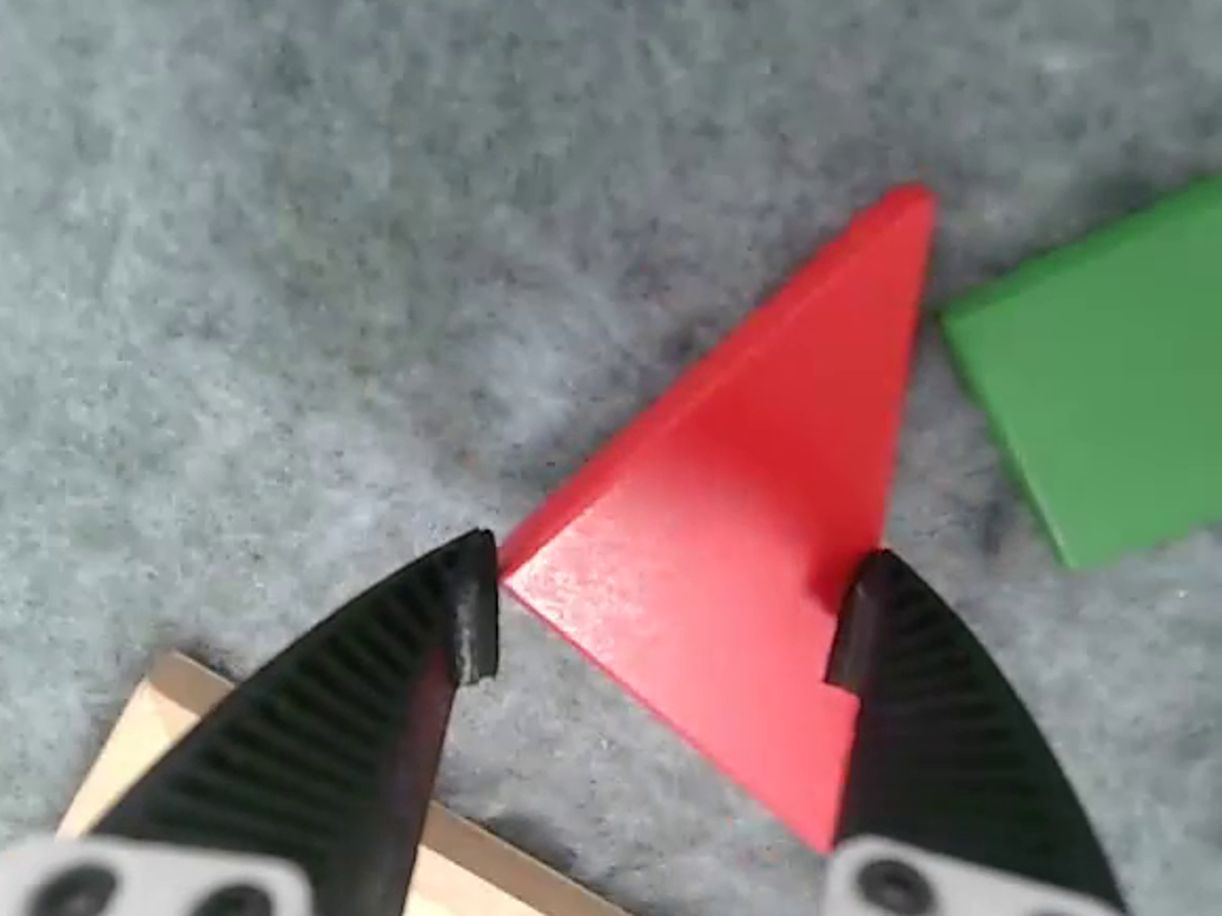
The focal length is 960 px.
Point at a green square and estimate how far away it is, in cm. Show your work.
Pixel: (1117, 372)
Opposite edges: (1075, 244), (1204, 523)
Apparent size = sqrt((1204 - 1075)^2 + (523 - 244)^2) = 307 px
Real size ≈ 3.6 cm
Distance = focal length * real size / apparent size = 960 * 3.6 / 307 = 11.3 cm
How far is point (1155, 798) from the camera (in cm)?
13.6
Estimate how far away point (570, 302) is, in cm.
12.3
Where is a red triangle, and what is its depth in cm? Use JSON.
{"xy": [748, 518], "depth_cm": 11.3}
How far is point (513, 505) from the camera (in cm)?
13.6
